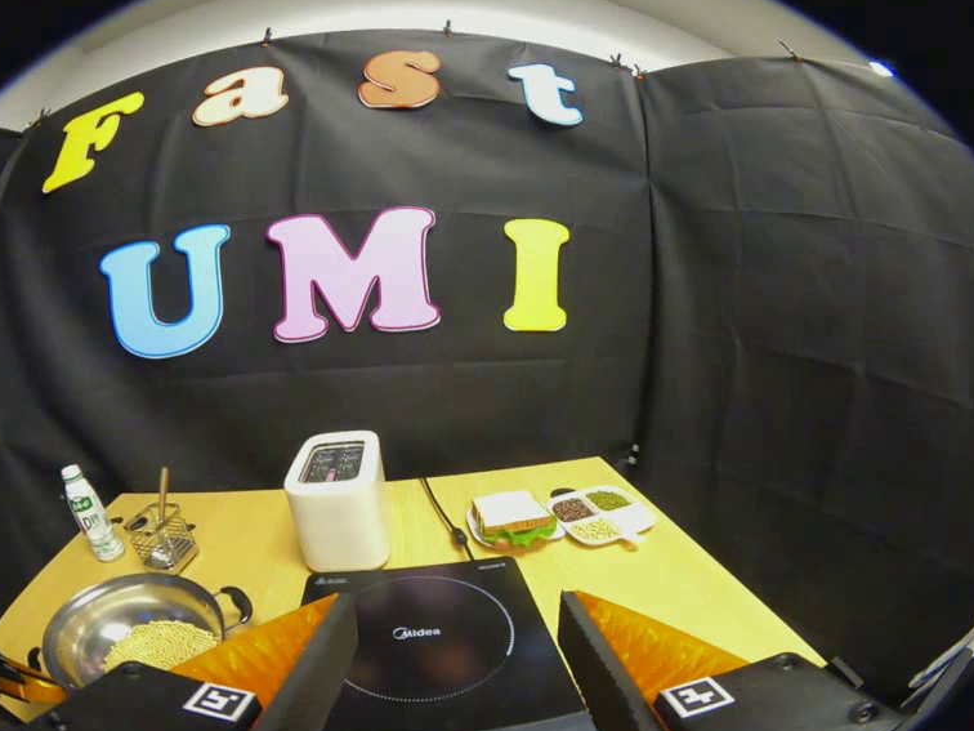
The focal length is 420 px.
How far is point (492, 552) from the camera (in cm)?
59.5
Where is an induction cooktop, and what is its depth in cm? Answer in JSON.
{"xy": [456, 716], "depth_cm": 26.7}
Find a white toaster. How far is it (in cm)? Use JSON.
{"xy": [335, 475], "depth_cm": 56.1}
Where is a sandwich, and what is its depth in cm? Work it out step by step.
Position in the image: (513, 520)
Endpoints: (476, 519), (555, 519)
Size in the image = 555 - 476 = 79 px
Actual size ~ 12.1 cm
Distance = focal length * actual size / size in the image = 420 * 12.1 / 79 = 64.3 cm
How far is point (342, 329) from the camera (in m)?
0.870
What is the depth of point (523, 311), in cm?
95.8
